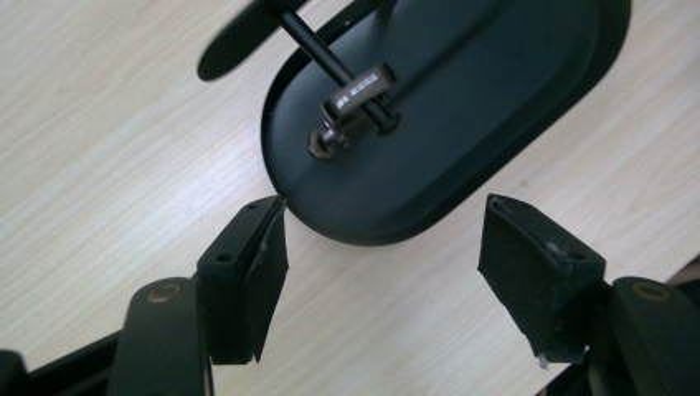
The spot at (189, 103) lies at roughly 25.9 cm from the camera.
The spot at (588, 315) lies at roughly 7.1 cm from the camera.
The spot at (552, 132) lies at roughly 28.8 cm from the camera.
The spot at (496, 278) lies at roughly 9.5 cm from the camera.
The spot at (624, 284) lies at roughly 6.7 cm from the camera.
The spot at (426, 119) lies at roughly 27.4 cm from the camera.
